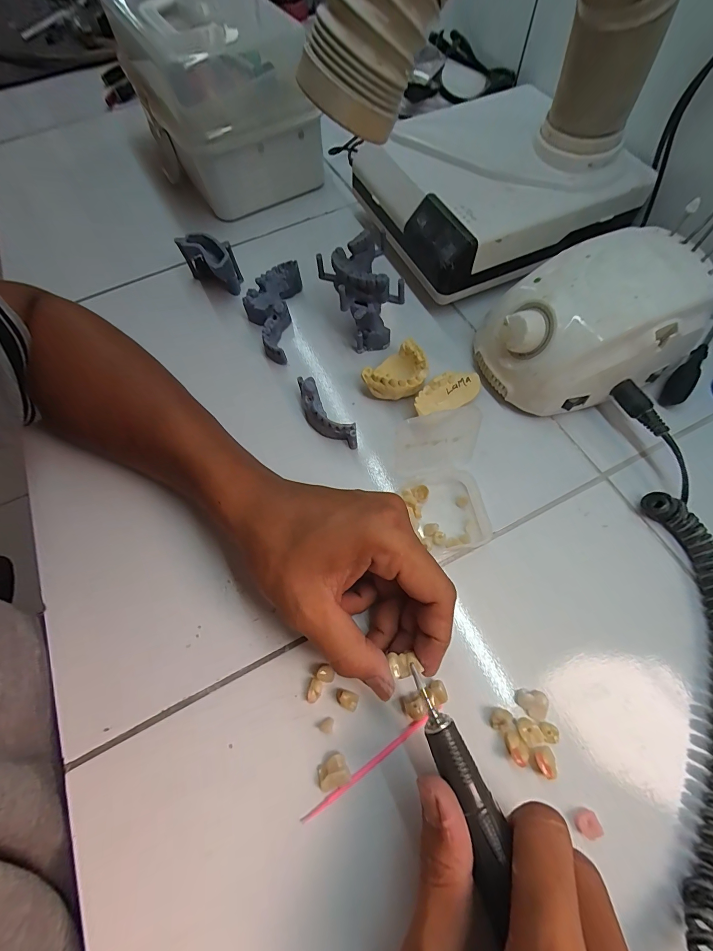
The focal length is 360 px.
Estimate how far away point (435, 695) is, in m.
0.208
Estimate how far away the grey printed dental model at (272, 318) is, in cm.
33.6
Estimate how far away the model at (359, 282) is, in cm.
31.0
